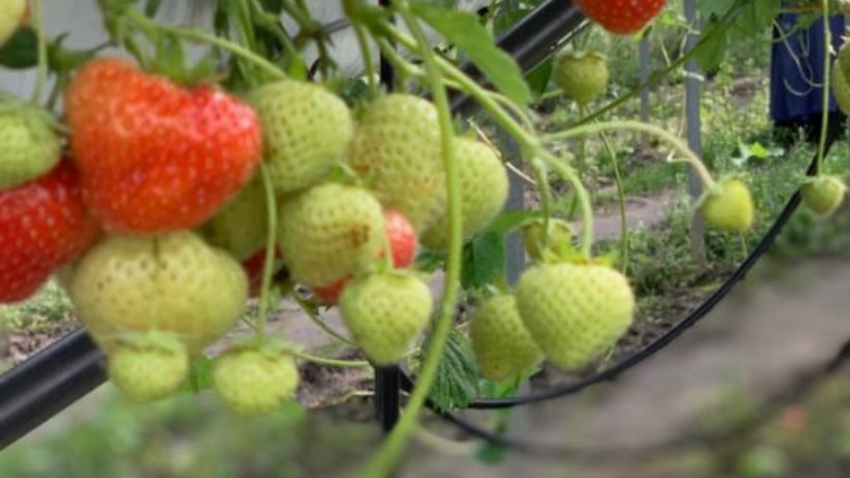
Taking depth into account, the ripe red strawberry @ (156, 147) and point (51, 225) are 4.2cm apart.
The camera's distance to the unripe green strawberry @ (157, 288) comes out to 73.8cm.
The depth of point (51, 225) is 74.5cm.
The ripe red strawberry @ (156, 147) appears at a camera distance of 72.4cm.
